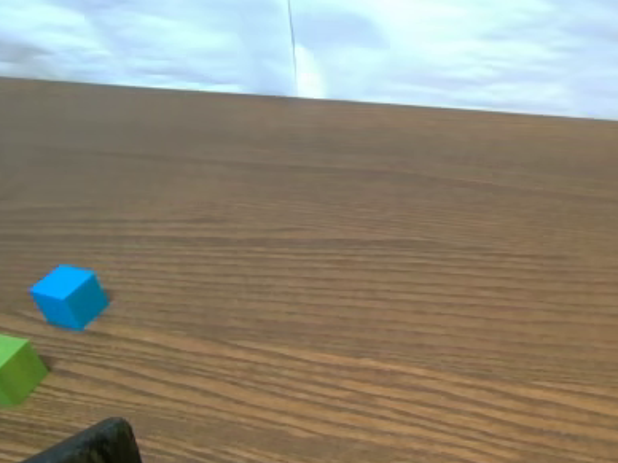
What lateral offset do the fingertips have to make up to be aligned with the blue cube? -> Left 190 mm
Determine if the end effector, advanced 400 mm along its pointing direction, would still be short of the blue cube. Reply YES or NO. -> NO
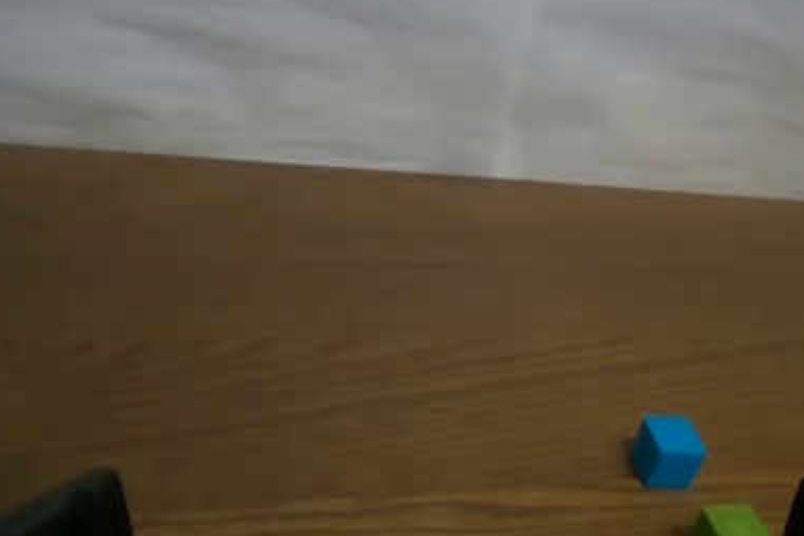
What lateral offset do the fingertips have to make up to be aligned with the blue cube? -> Right 98 mm
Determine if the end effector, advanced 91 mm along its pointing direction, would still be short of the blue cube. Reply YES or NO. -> YES
